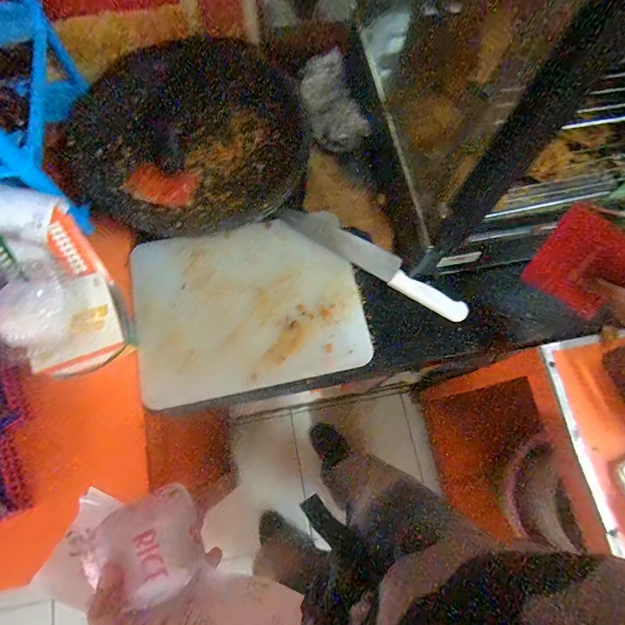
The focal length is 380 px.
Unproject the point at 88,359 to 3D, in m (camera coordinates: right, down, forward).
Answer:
(-0.290, 0.061, 0.497)

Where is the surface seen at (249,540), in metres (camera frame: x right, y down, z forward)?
(-0.195, 0.708, 1.195)

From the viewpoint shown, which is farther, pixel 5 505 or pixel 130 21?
pixel 130 21

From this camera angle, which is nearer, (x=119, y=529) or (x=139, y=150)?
(x=119, y=529)

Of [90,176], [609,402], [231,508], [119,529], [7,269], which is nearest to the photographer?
[119,529]

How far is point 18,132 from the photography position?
59.8 centimetres

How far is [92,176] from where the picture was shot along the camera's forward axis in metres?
0.671

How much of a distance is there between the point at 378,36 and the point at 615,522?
0.829 metres

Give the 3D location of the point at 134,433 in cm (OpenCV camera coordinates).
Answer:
(-32.0, 21.7, 69.1)

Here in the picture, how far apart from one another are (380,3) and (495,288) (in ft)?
1.641

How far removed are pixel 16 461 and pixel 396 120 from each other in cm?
76.6

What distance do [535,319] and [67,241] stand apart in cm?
74.9

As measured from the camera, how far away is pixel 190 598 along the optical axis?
305mm

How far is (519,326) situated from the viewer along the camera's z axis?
0.687 m

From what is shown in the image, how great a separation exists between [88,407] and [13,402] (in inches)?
4.14

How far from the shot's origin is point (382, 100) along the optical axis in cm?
64.2

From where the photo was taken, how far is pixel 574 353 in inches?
24.60

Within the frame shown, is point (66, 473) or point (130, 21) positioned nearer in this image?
point (66, 473)

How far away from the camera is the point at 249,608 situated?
311 mm

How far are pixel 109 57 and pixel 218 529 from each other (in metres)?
1.218

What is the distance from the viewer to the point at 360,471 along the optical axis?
995 mm

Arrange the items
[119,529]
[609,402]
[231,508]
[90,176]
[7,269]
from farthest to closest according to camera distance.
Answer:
[231,508] → [90,176] → [609,402] → [7,269] → [119,529]

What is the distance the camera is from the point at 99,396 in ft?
2.175
